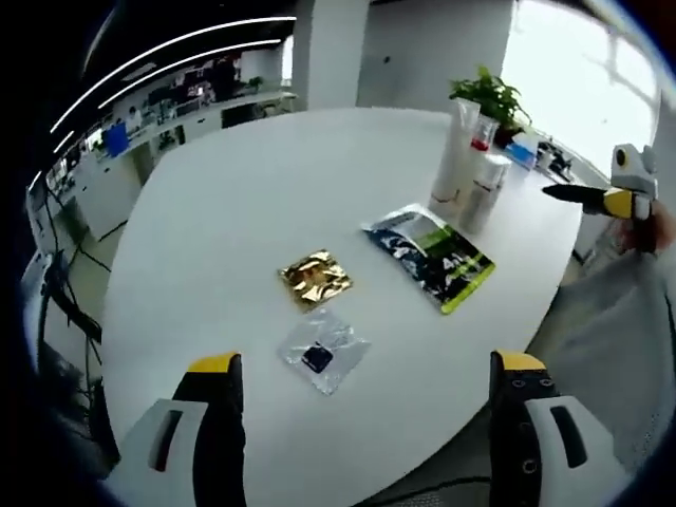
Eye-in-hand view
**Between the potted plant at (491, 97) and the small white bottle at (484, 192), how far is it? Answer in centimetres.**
My estimate is 86.4 centimetres.

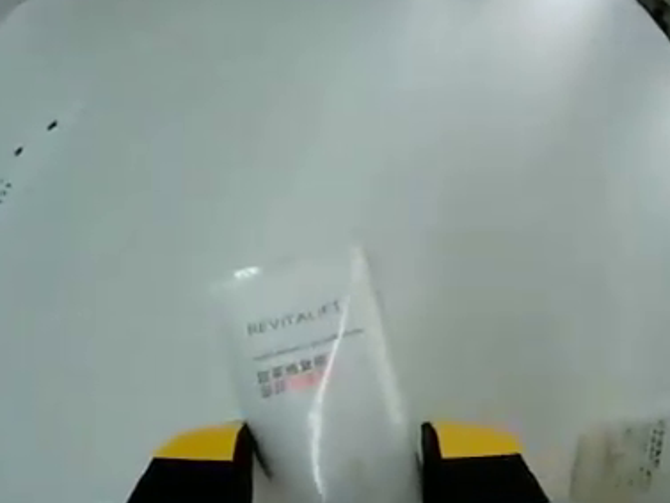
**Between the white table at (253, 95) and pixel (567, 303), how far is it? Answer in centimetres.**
My estimate is 19.8 centimetres.

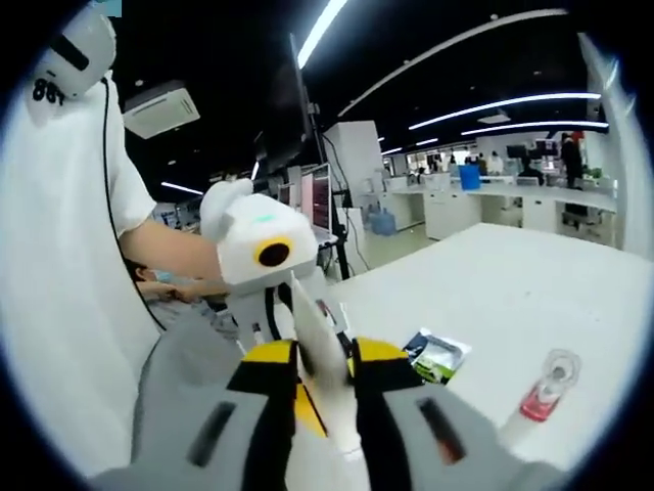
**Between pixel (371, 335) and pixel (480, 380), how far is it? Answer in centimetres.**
My estimate is 24.1 centimetres.

